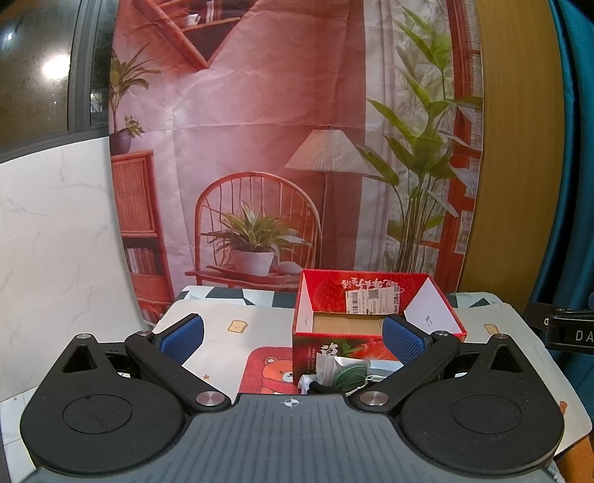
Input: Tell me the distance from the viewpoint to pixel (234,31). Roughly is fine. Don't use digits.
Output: fifty-eight centimetres
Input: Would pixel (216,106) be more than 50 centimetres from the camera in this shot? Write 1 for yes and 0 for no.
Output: 1
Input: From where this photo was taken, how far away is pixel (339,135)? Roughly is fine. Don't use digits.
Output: seventy centimetres
